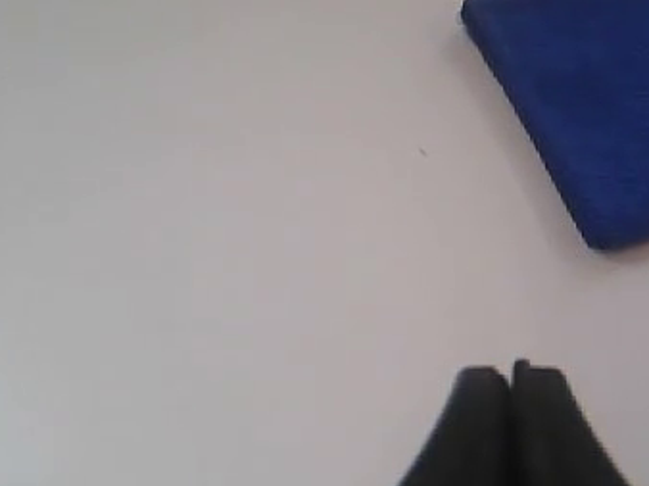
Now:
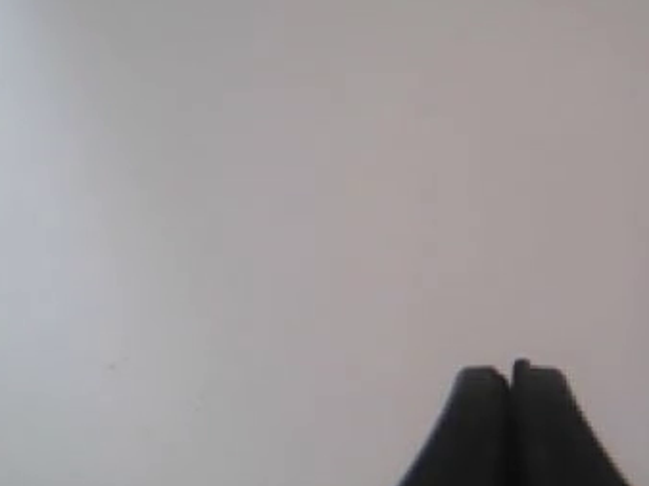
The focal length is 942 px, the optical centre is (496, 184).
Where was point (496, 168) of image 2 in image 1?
[240, 378]
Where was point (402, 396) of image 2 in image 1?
out of view
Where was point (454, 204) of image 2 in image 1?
[211, 431]
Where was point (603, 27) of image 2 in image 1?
[306, 186]
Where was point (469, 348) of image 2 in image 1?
out of view
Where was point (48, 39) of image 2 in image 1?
out of view
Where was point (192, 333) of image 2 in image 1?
out of view
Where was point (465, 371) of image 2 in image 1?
on the gripper
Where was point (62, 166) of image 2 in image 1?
out of view
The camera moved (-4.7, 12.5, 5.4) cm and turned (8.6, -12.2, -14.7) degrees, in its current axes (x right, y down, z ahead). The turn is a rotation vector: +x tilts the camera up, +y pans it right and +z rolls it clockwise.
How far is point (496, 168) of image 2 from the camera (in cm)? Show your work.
Same point in image 1: (240, 378)
Lens distortion: small
Without the rotation = (240, 378) rotated by (-8.6, 12.2, 14.7) degrees = (381, 472)
Parallax in y = 472 - 168 = 304 px
Pixels from centre = 472 - 184 = 288 px
Depth = (focal length * move down - pixels from centre * move ahead) / parallax = (942 * 12.5 - 288 * 5.4) / 304 = (11775 - 1555.2) / 304 = 10219.8 / 304 = 33.6 cm
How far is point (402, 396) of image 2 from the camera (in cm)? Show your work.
Same point in image 1: out of view, so can't triangulate
Estimated depth ~ 26.5 cm
